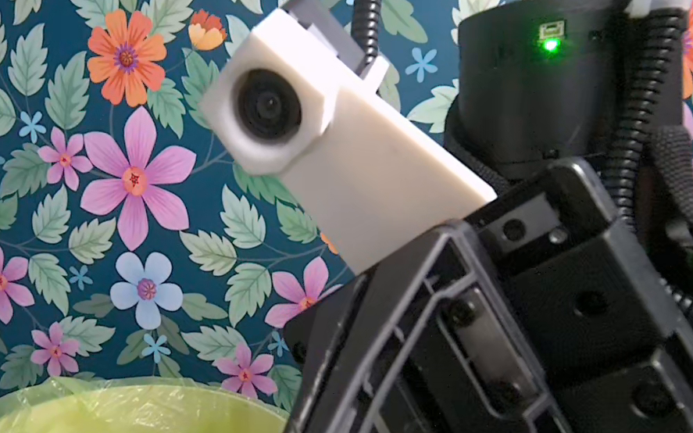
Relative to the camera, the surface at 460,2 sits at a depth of 529 mm.
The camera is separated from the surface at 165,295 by 568 mm.
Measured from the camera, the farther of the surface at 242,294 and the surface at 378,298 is the surface at 242,294.
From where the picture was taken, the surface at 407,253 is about 144 mm away.
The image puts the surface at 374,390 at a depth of 122 mm.
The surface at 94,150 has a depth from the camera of 547 mm.
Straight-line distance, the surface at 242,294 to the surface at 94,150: 219 mm.
